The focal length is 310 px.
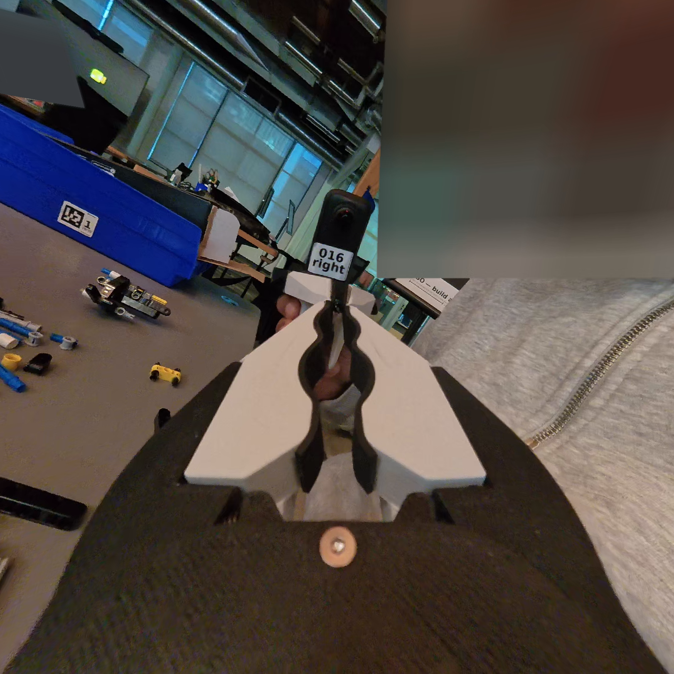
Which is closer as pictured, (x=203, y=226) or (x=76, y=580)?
(x=76, y=580)

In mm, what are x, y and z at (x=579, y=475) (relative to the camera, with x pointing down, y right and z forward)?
(66, 115, 146)

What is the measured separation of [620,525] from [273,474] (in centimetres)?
14.6

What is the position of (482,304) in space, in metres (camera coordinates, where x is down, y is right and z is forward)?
(-0.030, 0.135, 0.285)

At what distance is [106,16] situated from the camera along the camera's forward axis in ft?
15.817

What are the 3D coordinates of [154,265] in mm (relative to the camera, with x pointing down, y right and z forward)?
(-103, -263, 454)

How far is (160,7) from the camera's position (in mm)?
4477

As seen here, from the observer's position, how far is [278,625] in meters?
0.042

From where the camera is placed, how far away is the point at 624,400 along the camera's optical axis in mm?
150

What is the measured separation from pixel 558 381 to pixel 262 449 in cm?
18.7

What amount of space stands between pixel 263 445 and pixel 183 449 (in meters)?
0.018

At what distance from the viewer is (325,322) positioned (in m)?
0.122

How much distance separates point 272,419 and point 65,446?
6.24 inches

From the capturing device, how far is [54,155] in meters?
0.387

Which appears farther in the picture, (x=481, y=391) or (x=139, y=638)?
(x=481, y=391)

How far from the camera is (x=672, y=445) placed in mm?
127

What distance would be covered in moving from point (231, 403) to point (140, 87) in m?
6.720

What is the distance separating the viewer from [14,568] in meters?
0.116

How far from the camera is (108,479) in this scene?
0.163 m

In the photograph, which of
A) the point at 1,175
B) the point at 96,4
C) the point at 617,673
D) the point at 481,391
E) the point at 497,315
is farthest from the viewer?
the point at 96,4

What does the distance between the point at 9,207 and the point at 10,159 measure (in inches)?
2.32

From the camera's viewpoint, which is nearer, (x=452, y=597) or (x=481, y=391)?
(x=452, y=597)

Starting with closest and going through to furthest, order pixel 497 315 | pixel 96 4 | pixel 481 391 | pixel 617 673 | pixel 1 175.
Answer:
pixel 617 673 < pixel 481 391 < pixel 497 315 < pixel 1 175 < pixel 96 4
